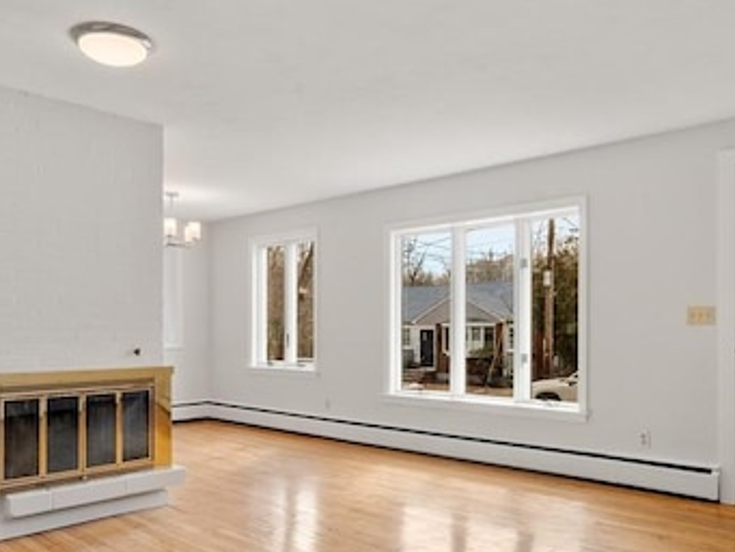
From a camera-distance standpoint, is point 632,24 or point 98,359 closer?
point 632,24

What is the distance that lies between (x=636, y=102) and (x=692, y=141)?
0.82 metres

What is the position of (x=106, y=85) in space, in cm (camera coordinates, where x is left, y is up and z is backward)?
(153, 110, -401)

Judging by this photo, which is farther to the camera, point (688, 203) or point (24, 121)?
point (688, 203)

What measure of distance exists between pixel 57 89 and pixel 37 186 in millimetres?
583

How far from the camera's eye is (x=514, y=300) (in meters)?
5.92

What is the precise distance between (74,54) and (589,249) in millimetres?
3836

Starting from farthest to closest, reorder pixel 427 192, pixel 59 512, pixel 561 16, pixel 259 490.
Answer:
pixel 427 192 > pixel 259 490 > pixel 59 512 > pixel 561 16

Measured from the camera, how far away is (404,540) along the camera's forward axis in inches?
145

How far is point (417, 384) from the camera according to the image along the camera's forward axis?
6657mm

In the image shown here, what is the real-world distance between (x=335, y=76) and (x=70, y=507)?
3.00 meters

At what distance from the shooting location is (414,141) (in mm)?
5183

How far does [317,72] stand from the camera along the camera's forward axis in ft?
12.6

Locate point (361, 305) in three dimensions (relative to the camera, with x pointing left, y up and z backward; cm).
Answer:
(7, -32, -700)

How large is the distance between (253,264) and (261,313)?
619 mm

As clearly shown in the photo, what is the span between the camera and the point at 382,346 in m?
6.74

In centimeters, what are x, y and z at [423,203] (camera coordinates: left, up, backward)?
(-53, 67, -654)

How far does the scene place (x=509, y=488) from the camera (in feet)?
16.1

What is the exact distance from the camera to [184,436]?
7203 millimetres

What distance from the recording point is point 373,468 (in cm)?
559

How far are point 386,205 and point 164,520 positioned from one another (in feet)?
12.6

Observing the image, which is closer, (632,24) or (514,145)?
(632,24)

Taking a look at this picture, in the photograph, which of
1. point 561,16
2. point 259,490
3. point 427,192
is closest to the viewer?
point 561,16
